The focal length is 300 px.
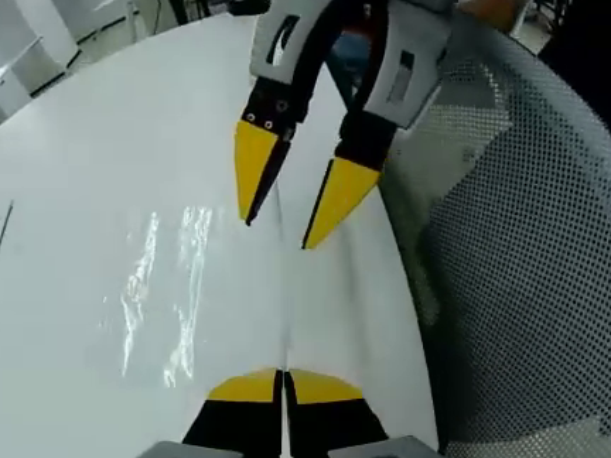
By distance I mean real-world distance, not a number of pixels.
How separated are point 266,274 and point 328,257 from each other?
0.05 metres

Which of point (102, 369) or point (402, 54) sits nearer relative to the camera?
point (402, 54)

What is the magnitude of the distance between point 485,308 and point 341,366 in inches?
4.71

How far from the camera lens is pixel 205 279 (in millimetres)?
250

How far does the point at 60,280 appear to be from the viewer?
10.35 inches

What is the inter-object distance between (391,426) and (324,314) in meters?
0.10

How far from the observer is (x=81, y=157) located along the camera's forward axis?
0.36 m

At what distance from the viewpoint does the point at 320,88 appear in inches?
14.06

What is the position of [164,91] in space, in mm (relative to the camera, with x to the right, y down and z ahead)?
(-222, -224, 407)

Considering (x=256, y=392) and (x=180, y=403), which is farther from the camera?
(x=180, y=403)

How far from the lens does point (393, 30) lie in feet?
0.35

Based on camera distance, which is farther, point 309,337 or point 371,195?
point 371,195

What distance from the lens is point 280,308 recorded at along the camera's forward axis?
233 mm

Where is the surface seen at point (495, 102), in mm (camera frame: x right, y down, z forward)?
(146, -95, 179)

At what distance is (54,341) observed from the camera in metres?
0.23

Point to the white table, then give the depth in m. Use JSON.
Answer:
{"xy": [74, 144], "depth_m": 0.385}

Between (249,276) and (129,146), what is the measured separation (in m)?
0.27

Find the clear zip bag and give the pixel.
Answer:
[161, 301]

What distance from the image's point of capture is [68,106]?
1.540 feet
